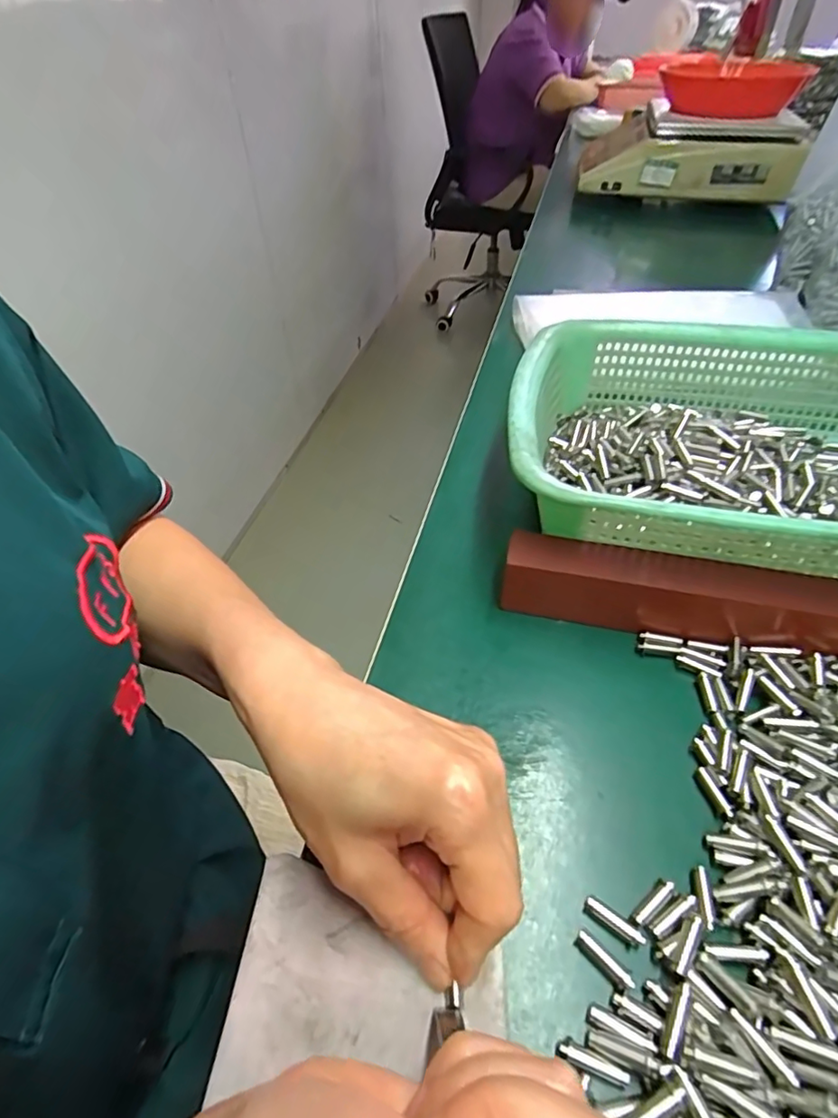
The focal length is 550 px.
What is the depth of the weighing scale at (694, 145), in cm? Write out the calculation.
Edge pixels: (586, 145), (805, 161)
Actual size: about 37.1 cm
Apparent size = sqrt((805 - 586)^2 + (161 - 145)^2) = 220 px
Depth = focal length * actual size / apparent size = 550 * 37.1 / 220 = 92.8 cm
